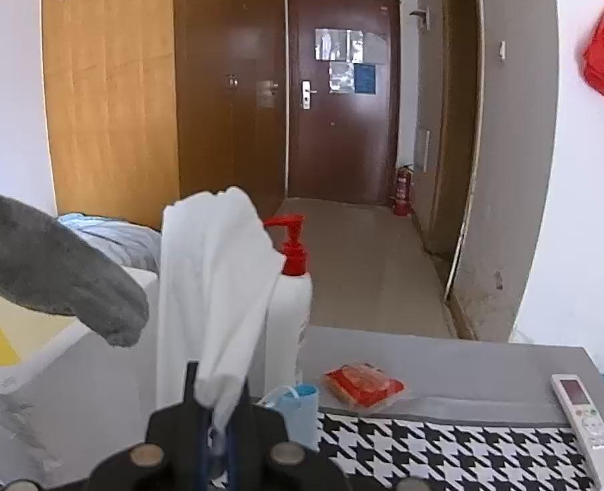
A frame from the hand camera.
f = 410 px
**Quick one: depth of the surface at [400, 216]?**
It's about 360.5 centimetres away.

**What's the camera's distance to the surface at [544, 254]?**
It's 121.1 centimetres away.

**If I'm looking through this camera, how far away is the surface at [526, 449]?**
35.0 centimetres or so.

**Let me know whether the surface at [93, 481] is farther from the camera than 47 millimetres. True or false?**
True.

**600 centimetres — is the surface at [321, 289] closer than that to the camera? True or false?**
True.

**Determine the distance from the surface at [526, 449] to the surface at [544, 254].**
About 105.6 centimetres.

